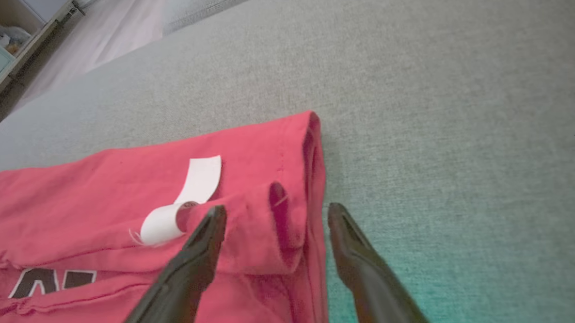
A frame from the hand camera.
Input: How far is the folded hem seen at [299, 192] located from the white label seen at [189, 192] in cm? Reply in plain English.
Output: Best guess: 6.7 centimeters.
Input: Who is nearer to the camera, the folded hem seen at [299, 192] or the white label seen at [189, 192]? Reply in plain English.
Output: The folded hem is closer.
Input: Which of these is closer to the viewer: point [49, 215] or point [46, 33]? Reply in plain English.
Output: It's point [49, 215].
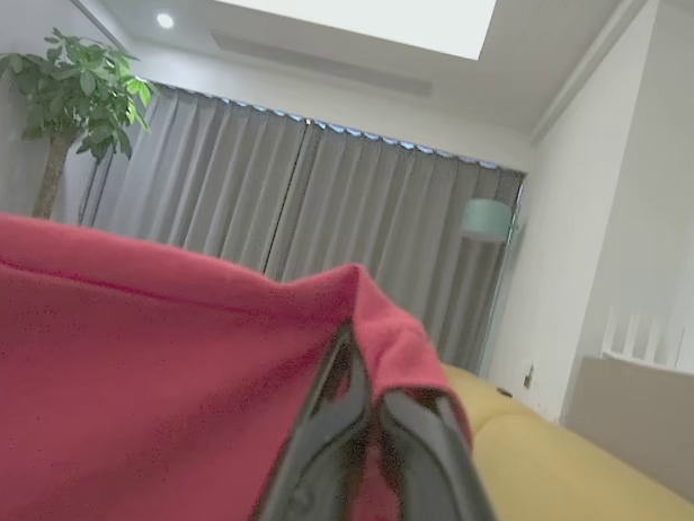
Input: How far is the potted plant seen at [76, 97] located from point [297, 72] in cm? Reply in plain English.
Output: Best guess: 145.1 centimeters.
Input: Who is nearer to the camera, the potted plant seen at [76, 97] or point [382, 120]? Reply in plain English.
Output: The potted plant seen at [76, 97] is closer.
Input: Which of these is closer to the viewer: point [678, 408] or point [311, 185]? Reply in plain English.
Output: It's point [678, 408].
